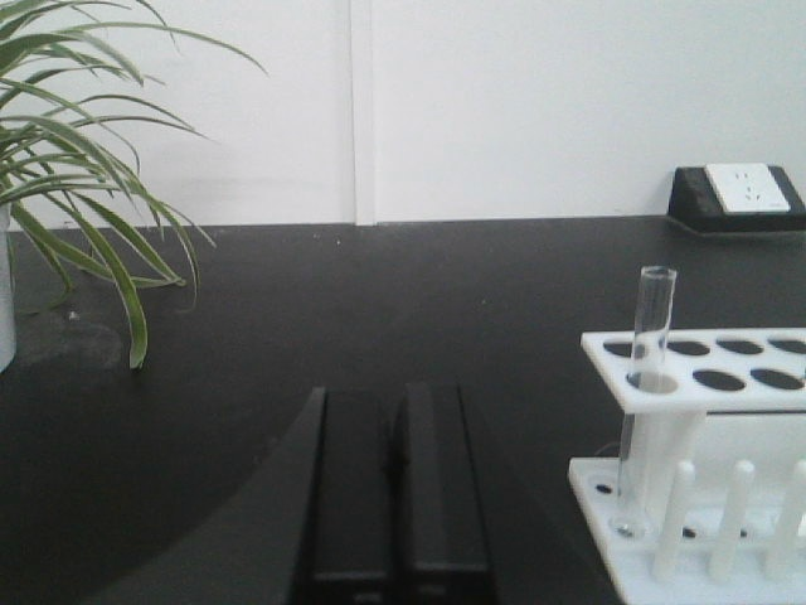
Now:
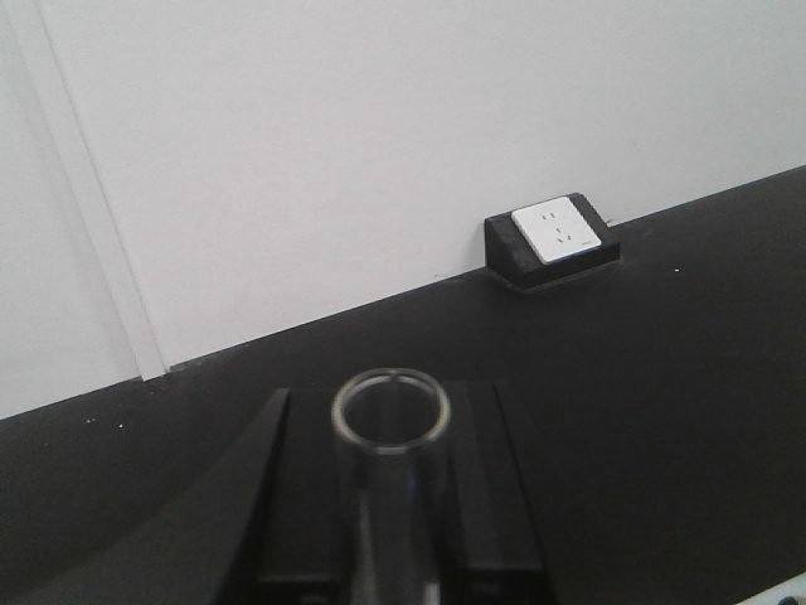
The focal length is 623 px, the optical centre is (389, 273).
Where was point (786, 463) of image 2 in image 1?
out of view
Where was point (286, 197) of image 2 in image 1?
[505, 102]
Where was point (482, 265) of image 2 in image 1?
[663, 211]
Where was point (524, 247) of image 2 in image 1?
[710, 196]
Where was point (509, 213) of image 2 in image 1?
[702, 166]
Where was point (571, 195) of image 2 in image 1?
[767, 165]
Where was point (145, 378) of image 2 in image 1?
[358, 224]
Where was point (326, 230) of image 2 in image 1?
[531, 140]
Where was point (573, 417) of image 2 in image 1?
[724, 307]
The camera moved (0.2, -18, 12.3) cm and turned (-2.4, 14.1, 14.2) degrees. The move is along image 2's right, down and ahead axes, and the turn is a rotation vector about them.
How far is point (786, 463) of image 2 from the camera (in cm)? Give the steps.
In image 1: out of view, so can't triangulate
Depth by eye ≈ 46.8 cm
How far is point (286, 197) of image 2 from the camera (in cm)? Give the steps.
In image 1: (505, 102)
Lens distortion: small
With the camera's turn undone = (505, 102) rotated by (2.4, -14.1, -14.2) degrees = (303, 71)
Parallax in y = 71 - 197 = -126 px
Pixels from centre = 71 - 273 = -202 px
Depth = (focal length · move down - pixels from centre · move ahead) / parallax = (623 · (-18) - (-202) · 12.3) / (-126) = (-11214 - (-2484.6)) / (-126) = -8729.4 / (-126) = 69.3 cm
